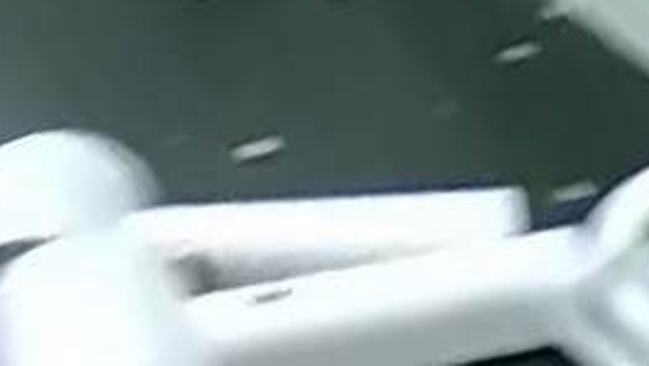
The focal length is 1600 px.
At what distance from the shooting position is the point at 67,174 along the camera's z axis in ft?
1.52

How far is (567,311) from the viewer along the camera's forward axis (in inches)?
16.74

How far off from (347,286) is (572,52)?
0.20 metres

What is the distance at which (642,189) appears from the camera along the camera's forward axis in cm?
47.3

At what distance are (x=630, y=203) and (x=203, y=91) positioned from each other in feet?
1.47

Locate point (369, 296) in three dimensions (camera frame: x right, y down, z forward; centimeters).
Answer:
(1.2, 3.0, 42.2)

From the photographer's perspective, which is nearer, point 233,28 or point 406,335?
point 406,335

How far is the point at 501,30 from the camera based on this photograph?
0.57 m

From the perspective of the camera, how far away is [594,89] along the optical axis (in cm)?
58.2

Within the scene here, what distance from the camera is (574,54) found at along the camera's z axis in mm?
586

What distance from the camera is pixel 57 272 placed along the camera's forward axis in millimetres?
424

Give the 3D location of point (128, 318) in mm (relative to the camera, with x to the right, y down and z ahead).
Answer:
(-54, 37, 446)

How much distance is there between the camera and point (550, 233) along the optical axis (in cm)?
43.4

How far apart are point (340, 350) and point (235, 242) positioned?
45 mm

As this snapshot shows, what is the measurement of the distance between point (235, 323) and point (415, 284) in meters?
0.05

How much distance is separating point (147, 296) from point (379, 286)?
66mm

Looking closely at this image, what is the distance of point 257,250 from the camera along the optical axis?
1.439 feet

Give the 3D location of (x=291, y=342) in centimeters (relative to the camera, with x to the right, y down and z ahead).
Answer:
(-0.8, 4.1, 41.6)
